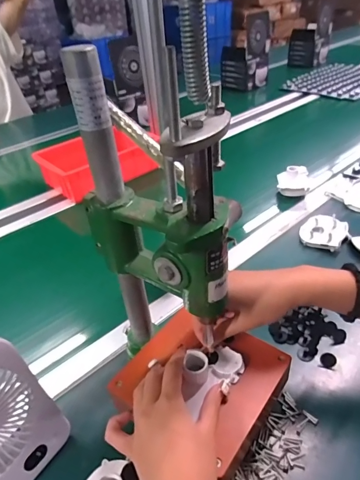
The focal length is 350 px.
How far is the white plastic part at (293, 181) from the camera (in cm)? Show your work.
Edge pixels: (277, 181), (310, 181)
Real size ≈ 7.6 cm
Size in the image = 310 - 277 = 33 px
Depth = focal length * real size / size in the image = 350 * 7.6 / 33 = 80.6 cm
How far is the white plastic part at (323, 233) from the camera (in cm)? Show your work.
Edge pixels: (298, 233), (348, 233)
Real size ≈ 9.4 cm
Size in the image = 348 - 298 = 50 px
Depth = focal length * real size / size in the image = 350 * 9.4 / 50 = 65.8 cm
